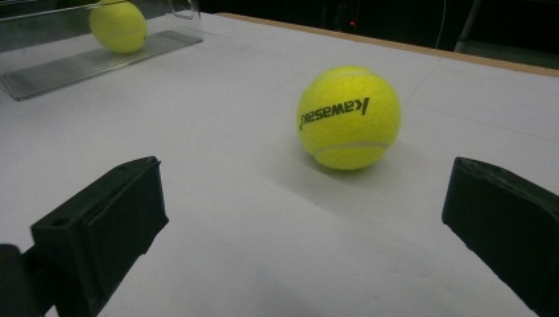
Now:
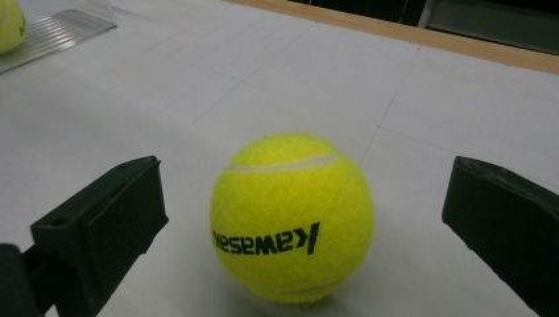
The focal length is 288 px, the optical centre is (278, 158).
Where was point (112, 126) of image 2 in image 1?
[209, 93]
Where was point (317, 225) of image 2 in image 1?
[367, 98]
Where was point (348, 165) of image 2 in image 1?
[385, 79]
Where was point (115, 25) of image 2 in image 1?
[201, 40]
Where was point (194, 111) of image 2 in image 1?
[266, 88]
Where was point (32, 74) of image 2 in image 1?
[147, 65]
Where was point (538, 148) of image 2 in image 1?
[535, 118]
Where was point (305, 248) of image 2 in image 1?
[360, 111]
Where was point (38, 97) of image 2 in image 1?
[154, 77]
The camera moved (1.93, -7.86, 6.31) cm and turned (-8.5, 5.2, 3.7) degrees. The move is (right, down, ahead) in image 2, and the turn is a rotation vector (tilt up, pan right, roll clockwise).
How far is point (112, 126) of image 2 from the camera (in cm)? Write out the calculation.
Same point in image 1: (209, 93)
Lens distortion: small
Without the rotation = (209, 93) rotated by (8.5, -5.2, -3.7) degrees = (171, 50)
Parallax in y = 50 - 126 = -76 px
Pixels from centre = 50 - 158 = -108 px
Depth = (focal length * move down - pixels from centre * move ahead) / parallax = (288 * (-7.86) - (-108) * 6.31) / (-76) = (-2263.68 - (-681.48)) / (-76) = -1582.2 / (-76) = 20.8 cm
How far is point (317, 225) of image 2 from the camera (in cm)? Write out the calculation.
Same point in image 1: (367, 98)
Lens distortion: small
Without the rotation = (367, 98) rotated by (8.5, -5.2, -3.7) degrees = (337, 49)
Parallax in y = 49 - 225 = -176 px
Pixels from centre = 49 - 158 = -109 px
Depth = (focal length * move down - pixels from centre * move ahead) / parallax = (288 * (-7.86) - (-109) * 6.31) / (-176) = (-2263.68 - (-687.79)) / (-176) = -1575.89 / (-176) = 9.0 cm
